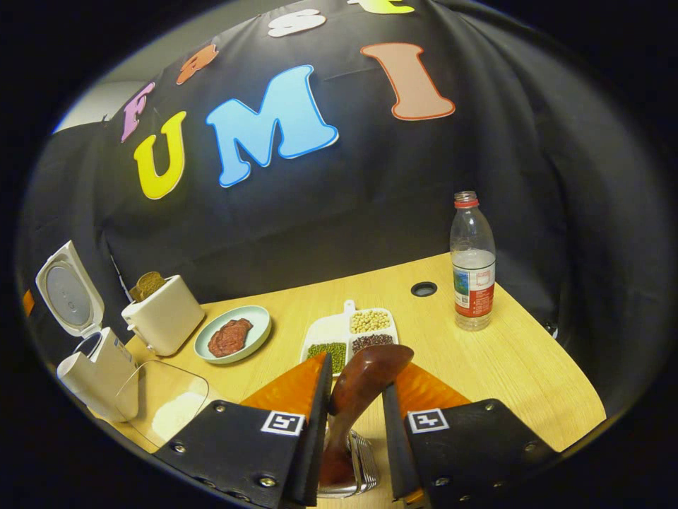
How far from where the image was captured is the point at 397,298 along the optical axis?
0.441m

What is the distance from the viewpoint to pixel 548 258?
390mm

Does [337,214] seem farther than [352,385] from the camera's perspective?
Yes

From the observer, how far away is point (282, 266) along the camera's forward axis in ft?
1.997

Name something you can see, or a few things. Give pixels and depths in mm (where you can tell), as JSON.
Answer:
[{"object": "wooden table", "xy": [521, 360], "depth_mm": 195}, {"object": "wire chopstick holder", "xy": [352, 459]}, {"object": "dark wooden spoon", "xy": [362, 385], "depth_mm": 88}]

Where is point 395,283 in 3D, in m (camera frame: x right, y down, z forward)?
(0.128, 0.074, 0.499)

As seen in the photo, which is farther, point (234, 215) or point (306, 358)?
point (234, 215)

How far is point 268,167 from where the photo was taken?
50.2 cm

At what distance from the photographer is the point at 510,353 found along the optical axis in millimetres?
217

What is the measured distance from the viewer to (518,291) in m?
0.472

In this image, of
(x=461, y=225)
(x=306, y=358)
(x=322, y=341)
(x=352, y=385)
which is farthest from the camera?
(x=322, y=341)

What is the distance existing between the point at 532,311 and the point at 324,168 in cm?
69.9

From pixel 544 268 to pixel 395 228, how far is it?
1.411 ft

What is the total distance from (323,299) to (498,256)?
482 mm

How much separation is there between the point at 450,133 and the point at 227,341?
28.60 inches

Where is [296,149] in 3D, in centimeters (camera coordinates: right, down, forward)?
(-10.2, -28.0, 47.4)

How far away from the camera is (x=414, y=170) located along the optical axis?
459 mm

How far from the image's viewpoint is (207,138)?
1.612 ft
